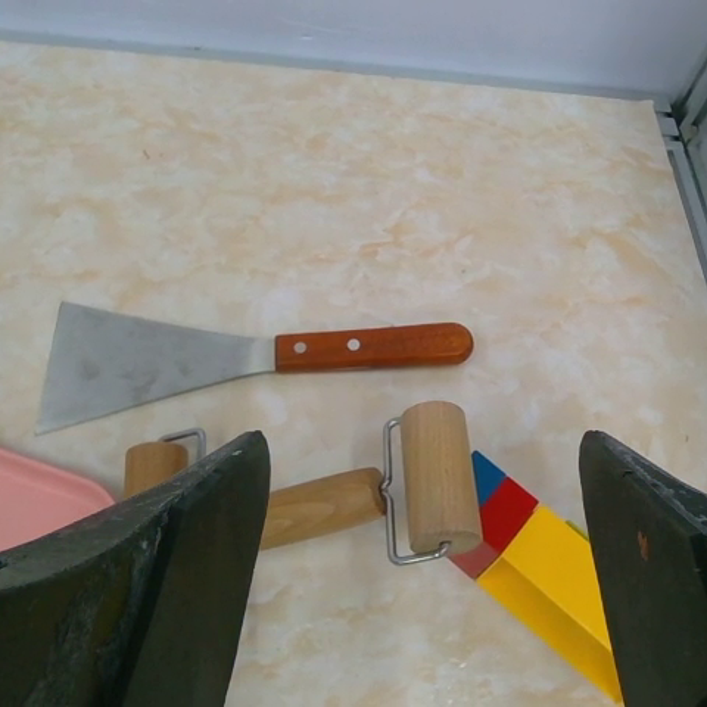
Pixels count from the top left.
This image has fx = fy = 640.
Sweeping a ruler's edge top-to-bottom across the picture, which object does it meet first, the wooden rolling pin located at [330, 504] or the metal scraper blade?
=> the metal scraper blade
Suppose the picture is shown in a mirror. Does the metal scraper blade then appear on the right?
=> yes
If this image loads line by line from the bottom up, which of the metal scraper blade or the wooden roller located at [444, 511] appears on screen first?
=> the wooden roller
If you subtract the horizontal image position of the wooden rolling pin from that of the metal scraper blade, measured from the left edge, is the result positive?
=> no
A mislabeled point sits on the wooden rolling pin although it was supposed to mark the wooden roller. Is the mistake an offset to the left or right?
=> left
